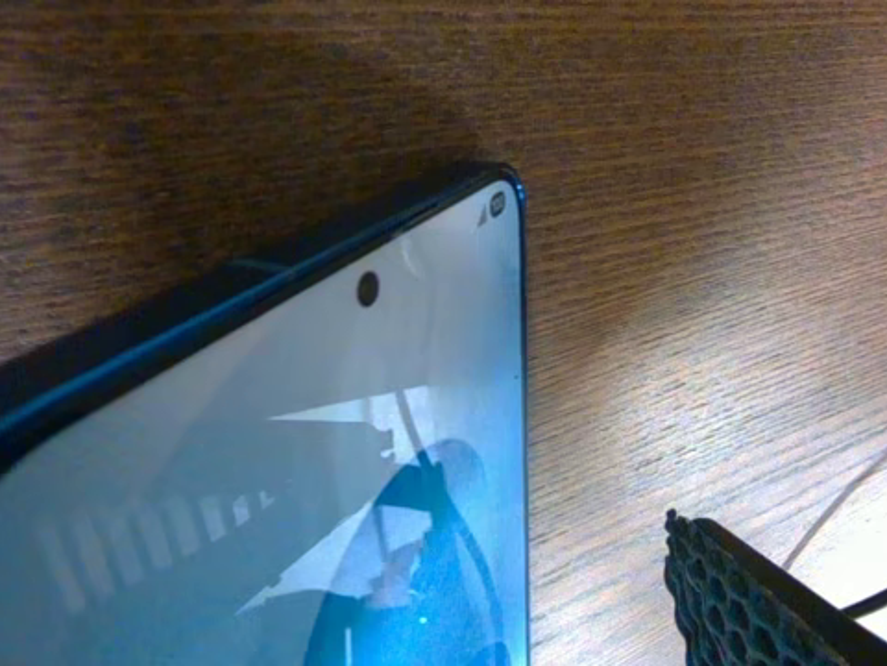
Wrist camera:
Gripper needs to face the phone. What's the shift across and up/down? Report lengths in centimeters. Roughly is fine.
3 centimeters left, then 3 centimeters up
